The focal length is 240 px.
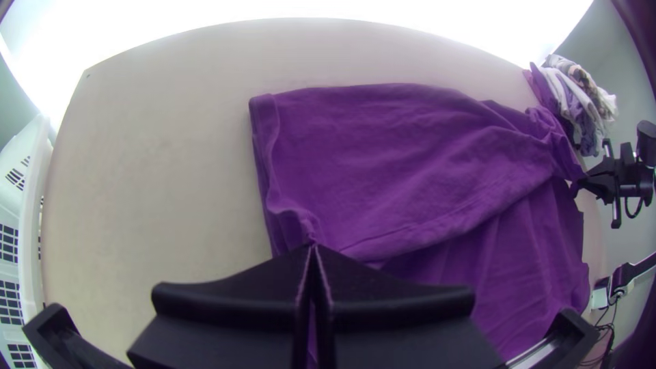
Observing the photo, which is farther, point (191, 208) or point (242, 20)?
point (242, 20)

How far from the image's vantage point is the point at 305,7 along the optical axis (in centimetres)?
28.4

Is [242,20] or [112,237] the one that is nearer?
[112,237]

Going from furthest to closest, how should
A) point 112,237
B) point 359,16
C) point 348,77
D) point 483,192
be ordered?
point 359,16 > point 348,77 > point 483,192 > point 112,237

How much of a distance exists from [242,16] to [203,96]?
0.167 meters

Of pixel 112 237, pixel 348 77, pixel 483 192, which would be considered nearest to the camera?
pixel 112 237

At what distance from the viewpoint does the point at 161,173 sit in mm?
163

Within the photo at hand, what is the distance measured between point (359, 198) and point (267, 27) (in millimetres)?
245

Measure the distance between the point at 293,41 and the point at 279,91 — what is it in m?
0.091

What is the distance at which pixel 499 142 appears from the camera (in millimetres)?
201

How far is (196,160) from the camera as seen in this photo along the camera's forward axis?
172 mm

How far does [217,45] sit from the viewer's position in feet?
0.739

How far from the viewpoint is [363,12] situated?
0.995 feet

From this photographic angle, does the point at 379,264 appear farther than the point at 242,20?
No

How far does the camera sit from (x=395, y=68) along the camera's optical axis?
0.822ft

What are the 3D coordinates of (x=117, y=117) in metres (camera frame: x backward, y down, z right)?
(-0.175, -0.075, -0.202)

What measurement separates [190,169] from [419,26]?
17.27 inches

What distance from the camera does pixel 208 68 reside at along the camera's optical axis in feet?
0.687

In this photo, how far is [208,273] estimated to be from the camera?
14.4 cm

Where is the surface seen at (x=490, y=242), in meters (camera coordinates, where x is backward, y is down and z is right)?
(-0.165, 0.048, 0.164)

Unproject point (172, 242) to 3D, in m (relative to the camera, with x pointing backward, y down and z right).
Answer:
(-0.147, 0.039, -0.101)

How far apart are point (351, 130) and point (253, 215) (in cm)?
10.6

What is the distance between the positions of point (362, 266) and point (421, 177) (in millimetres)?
133
